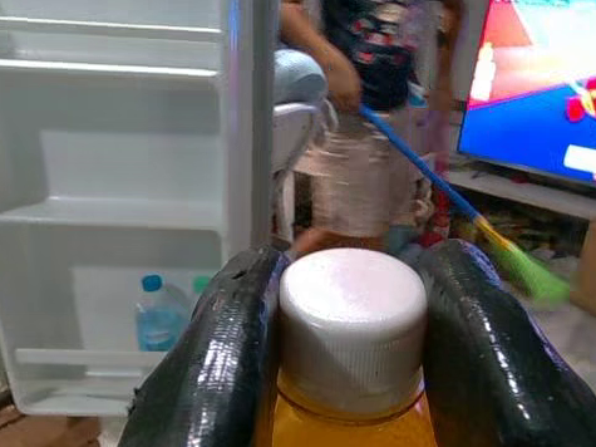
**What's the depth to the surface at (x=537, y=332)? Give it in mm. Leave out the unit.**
68

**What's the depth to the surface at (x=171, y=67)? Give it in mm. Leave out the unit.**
618

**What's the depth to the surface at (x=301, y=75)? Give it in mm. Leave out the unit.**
989

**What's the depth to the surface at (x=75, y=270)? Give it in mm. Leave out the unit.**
805

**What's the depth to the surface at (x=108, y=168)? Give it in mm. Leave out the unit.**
729

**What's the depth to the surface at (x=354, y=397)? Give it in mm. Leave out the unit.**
84

